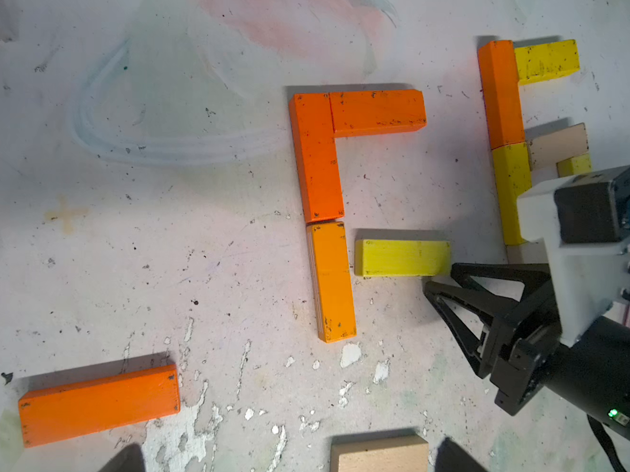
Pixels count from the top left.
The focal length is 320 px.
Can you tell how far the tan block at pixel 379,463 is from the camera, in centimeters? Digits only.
25.6
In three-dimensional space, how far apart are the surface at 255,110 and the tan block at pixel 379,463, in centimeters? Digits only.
28.3
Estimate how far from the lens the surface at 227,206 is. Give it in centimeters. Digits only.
23.4
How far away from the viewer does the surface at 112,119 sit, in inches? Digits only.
8.2
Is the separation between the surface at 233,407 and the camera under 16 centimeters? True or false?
false
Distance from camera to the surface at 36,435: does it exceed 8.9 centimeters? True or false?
true
